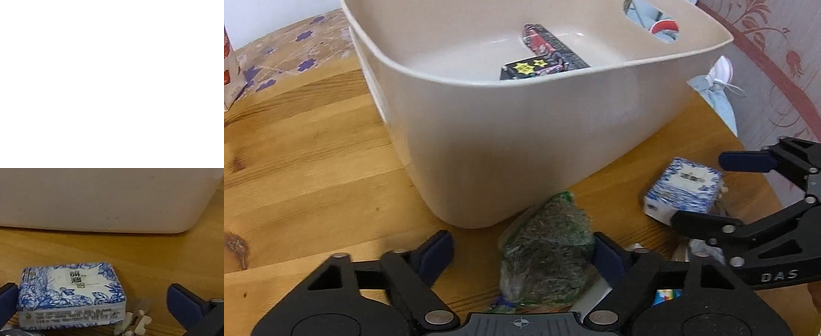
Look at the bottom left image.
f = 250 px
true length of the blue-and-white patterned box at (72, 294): 2.2 inches
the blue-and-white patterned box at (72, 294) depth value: 5.0 inches
